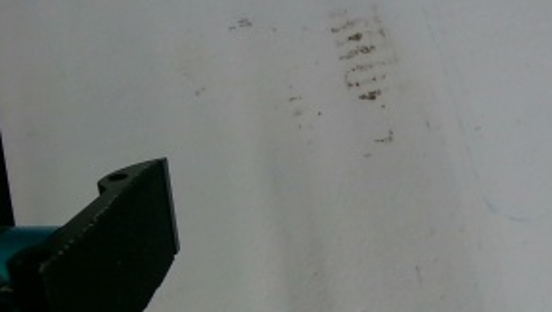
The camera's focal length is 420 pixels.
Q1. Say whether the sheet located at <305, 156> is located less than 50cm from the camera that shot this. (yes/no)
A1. Yes

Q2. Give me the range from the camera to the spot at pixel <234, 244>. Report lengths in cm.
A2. 28cm

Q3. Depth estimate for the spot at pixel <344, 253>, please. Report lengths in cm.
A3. 28cm

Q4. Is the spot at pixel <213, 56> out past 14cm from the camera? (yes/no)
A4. Yes

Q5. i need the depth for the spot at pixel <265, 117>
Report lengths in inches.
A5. 11in

